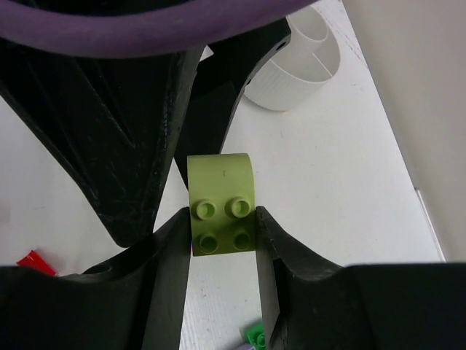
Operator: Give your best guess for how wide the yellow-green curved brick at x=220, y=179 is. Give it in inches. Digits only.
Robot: 1.2
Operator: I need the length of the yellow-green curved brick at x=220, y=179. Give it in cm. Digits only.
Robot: 4.8
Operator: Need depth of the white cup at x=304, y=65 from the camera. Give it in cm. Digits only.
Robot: 38.1
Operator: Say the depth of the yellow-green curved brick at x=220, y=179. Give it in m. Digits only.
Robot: 0.138
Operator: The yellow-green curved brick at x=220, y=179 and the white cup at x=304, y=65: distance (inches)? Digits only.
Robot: 11.9
